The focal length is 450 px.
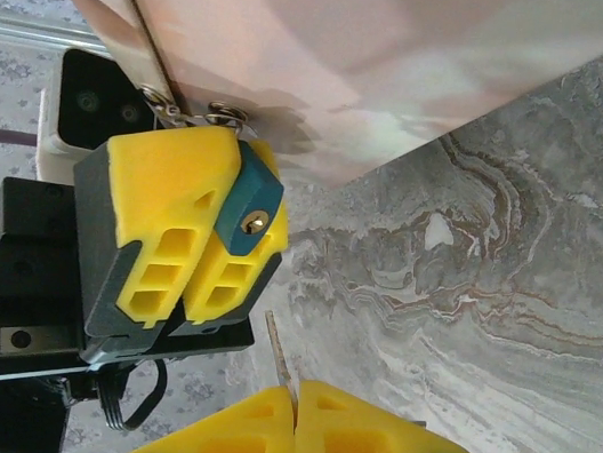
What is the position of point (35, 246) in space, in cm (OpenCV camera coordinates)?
(-9.3, 0.7, 15.3)

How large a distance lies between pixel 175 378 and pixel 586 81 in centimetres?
71.1

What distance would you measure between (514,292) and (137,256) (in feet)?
0.45

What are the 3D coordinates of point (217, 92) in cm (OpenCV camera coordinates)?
(-2.2, -3.5, 11.6)

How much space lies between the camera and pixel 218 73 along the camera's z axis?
10.5 centimetres

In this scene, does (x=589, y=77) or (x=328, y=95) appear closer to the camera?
(x=328, y=95)

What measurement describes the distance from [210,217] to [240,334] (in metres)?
0.08

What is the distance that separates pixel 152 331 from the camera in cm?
14.5

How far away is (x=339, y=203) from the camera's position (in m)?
0.33

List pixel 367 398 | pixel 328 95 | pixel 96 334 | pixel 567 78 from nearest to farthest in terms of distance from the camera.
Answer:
pixel 328 95, pixel 96 334, pixel 567 78, pixel 367 398

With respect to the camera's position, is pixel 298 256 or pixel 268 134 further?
pixel 298 256

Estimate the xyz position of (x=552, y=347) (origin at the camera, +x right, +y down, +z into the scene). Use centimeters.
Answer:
(8.7, 4.2, 15.4)

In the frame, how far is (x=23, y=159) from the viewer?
0.71 metres

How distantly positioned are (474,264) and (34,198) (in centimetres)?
17.6

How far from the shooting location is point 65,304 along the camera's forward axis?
0.507 feet

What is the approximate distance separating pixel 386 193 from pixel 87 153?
16.3 cm

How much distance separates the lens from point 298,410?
0.257 feet

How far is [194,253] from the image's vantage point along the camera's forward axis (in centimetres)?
12.9

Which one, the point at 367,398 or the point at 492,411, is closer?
the point at 492,411

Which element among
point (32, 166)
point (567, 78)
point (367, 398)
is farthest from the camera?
point (32, 166)

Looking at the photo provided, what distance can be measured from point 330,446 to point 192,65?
85 millimetres

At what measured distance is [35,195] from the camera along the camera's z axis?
157 mm

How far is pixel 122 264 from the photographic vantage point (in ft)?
0.39
